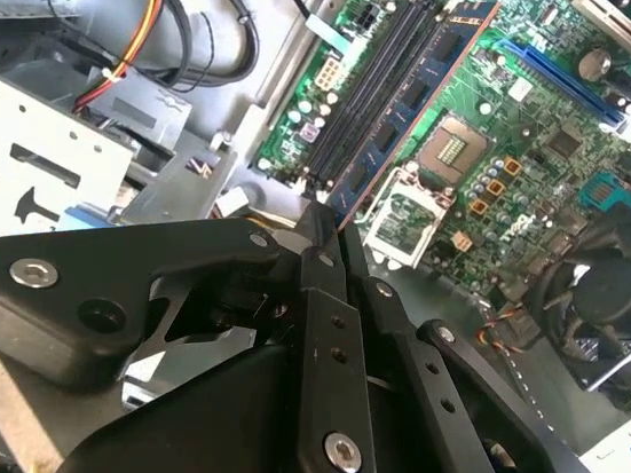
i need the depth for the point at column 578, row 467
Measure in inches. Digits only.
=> 3.4
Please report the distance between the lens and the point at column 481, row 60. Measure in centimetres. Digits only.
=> 30.3
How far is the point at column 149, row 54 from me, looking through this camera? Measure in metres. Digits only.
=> 0.311
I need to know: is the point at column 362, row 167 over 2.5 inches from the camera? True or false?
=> True
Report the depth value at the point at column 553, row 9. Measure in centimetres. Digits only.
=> 28.7
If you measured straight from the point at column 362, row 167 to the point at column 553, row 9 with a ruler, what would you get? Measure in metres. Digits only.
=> 0.223
